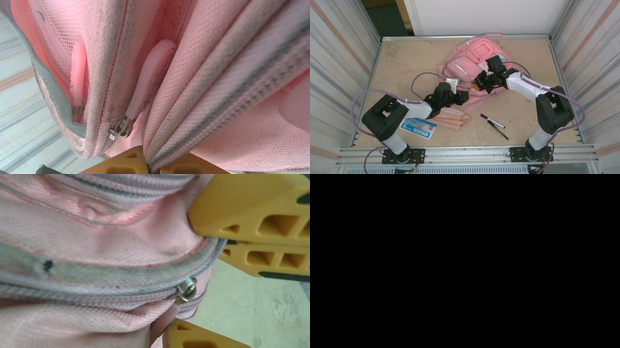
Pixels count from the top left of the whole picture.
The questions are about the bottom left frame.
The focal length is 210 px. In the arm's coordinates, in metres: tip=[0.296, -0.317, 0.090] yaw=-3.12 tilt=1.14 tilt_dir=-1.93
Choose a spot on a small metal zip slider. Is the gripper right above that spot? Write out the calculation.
Small metal zip slider: at (185, 290)
Going straight down, the gripper lands at: (146, 327)
Offset right in the picture ≈ -0.009 m (as if seen from straight overhead; perspective puts the point's pixel right of the landing spot)
Offset up in the picture ≈ 0.006 m
Picture right, in the arm's axes = (cos(yaw), sin(yaw)) = (cos(-3.12), sin(-3.12)) = (-1.000, -0.022)
Picture up, in the arm's axes = (-sin(yaw), cos(yaw)) = (0.022, -1.000)
Move = offset right × picture right + offset up × picture up = -0.009 × (-1.000, -0.022) + 0.006 × (0.022, -1.000) = (0.009, -0.006) m
Goal = tip + move = (0.296, -0.317) + (0.009, -0.006) = (0.305, -0.323) m
Distance to move = √(0.009² + (-0.006)²) = 0.011 m
Lined up (within 0.02 m)? 0.011 < 0.02, so yes
